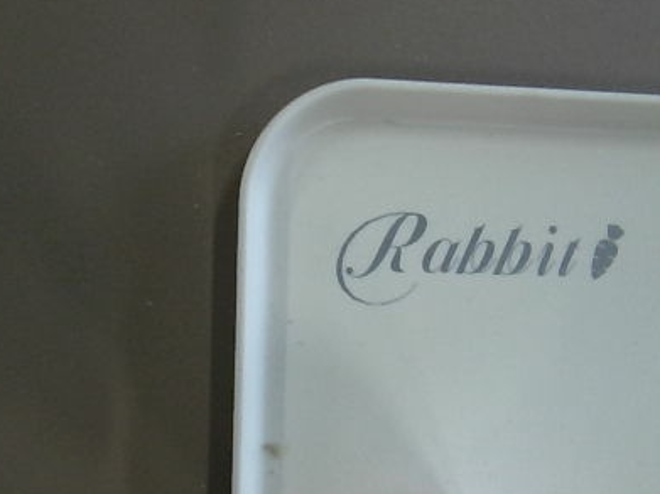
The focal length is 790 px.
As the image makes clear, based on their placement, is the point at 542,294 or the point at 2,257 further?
the point at 542,294

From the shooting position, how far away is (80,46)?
0.22 m

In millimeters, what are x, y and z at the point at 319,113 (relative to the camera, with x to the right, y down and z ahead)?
(-3, -37, 223)

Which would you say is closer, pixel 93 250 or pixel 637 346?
pixel 93 250

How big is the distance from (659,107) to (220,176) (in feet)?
0.43

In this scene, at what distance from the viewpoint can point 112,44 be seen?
0.728 feet

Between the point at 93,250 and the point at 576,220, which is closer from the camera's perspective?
the point at 93,250

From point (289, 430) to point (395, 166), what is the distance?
0.275ft

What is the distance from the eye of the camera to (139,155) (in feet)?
0.73

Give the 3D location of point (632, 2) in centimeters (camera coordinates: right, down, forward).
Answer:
(9.1, -7.3, 24.6)

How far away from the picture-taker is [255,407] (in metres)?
0.22

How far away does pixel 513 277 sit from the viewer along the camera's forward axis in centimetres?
23.8

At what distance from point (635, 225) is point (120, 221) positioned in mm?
154

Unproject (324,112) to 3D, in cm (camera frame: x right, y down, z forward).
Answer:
(-0.2, -3.8, 22.3)

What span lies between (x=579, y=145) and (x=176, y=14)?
4.89 inches

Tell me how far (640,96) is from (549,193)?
0.04 meters

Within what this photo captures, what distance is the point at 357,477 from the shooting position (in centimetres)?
23.1

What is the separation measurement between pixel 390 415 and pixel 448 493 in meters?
0.03

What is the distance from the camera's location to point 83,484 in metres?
0.22

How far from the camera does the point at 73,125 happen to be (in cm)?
22.0

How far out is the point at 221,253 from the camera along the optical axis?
0.23 meters
